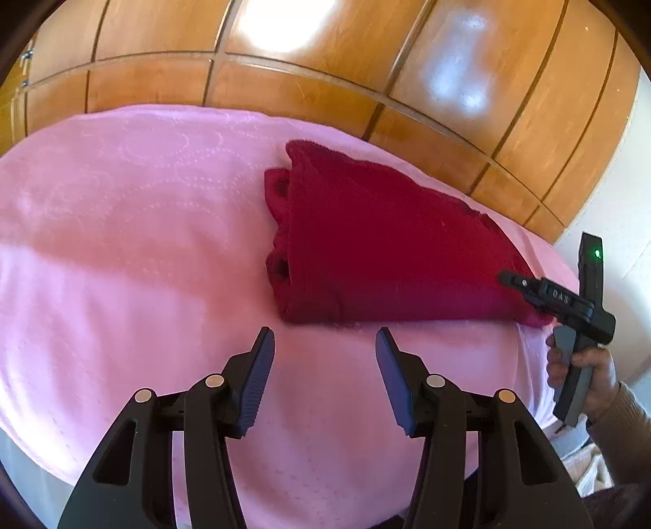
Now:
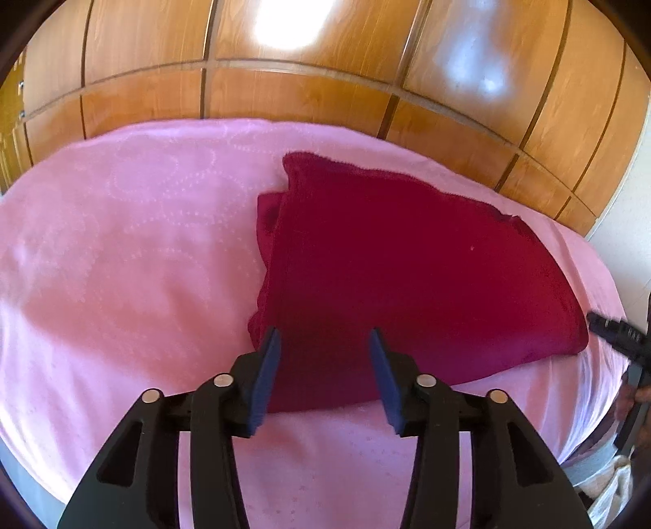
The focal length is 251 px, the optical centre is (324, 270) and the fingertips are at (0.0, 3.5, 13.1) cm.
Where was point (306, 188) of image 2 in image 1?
[310, 166]
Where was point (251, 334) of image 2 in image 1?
[269, 270]
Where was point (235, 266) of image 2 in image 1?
[249, 221]
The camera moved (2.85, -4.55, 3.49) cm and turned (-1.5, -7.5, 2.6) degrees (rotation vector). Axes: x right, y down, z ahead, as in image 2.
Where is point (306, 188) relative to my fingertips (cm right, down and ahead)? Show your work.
In image 1: (310, 166)
Lens distortion: small
Corrected for the turn = (310, 166) rotated by (1.5, 7.5, -2.6) degrees = (338, 158)
Parallax in x = 338 − 306 = 32 px
Pixels from centre = 338 − 324 = 14 px
Depth = (focal length × move right − pixels from centre × move ahead) / parallax = (251 × 2.85 − 14 × 3.49) / 32 = (715.35 − 48.86) / 32 = 666.49 / 32 = 20.8 cm
Right of the camera ≈ -1.6 cm
Down from the camera ≈ -7.1 cm
Offset = (right, down, depth) − fingertips = (-1.6, -7.1, 20.8) − (0.0, 3.5, 13.1) = (-1.6, -10.6, 7.7) cm
If I closed now, would that point be between the fingertips? no
